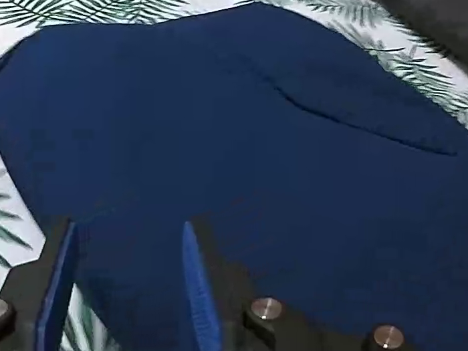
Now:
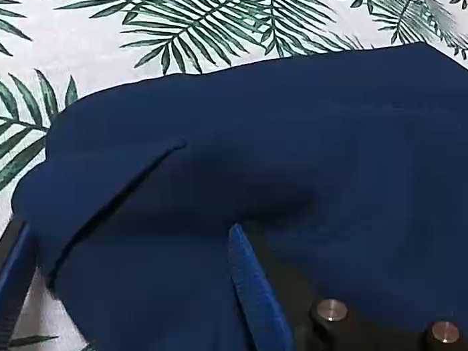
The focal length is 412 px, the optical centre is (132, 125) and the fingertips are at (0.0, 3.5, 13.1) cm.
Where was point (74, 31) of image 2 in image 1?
[7, 35]
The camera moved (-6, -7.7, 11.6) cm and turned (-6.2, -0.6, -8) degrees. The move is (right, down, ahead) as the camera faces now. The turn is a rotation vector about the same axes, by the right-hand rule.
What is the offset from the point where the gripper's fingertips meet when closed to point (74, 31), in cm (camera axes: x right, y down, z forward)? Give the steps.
Same point in image 1: (7, 35)
Lens distortion: too large to triangulate
Depth by eye ≈ 20.9 cm
Right of the camera = (x - centre x) * depth / focal length = (74 - 132) * 20.9 / 412 = -2.9 cm
Down from the camera = (y - centre y) * depth / focal length = (31 - 125) * 20.9 / 412 = -4.8 cm
From the fingertips = (right, down, depth) - fingertips = (-2.9, -4.8, 20.9) - (0.0, 3.5, 13.1) = (-2.9, -8.3, 7.8) cm
Between the fingers? no
